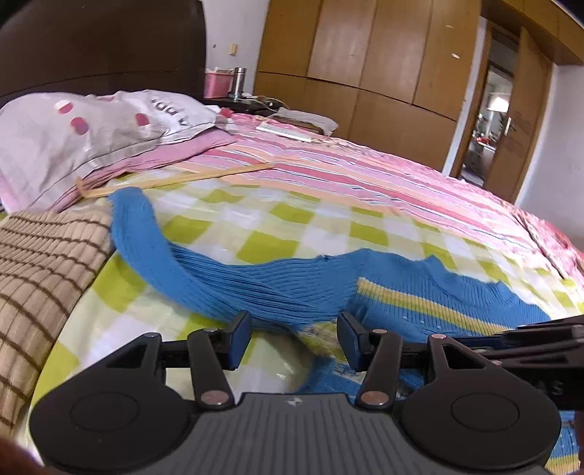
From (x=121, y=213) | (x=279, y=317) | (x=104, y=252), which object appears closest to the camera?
(x=279, y=317)

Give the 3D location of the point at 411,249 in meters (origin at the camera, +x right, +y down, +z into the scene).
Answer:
(0.168, -0.007, 0.366)

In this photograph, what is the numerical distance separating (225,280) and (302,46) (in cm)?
223.1

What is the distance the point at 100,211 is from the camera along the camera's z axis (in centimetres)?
23.7

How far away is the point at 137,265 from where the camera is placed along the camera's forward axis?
0.698ft

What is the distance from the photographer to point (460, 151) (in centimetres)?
220.7

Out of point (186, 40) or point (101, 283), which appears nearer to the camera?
point (101, 283)

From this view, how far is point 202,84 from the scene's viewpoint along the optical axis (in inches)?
44.35

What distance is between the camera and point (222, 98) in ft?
4.117

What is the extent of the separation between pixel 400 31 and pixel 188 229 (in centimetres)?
222.5

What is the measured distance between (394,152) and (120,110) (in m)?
2.026

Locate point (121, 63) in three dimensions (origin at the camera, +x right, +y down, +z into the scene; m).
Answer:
(-0.591, -0.649, 0.615)

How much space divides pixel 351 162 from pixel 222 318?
2.225 feet

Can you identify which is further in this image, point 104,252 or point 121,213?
point 121,213

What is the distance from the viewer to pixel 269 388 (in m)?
0.164

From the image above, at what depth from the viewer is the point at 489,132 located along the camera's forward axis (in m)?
3.259

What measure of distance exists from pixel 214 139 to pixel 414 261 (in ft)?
1.983

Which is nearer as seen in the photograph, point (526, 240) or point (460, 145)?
point (526, 240)

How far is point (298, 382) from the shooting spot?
0.173m

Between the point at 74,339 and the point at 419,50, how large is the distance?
2.384 m

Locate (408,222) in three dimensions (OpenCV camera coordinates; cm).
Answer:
(20.5, -5.6, 45.5)

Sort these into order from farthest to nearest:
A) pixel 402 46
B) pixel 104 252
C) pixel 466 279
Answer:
pixel 402 46 > pixel 466 279 > pixel 104 252

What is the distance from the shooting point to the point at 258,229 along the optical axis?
32.7cm
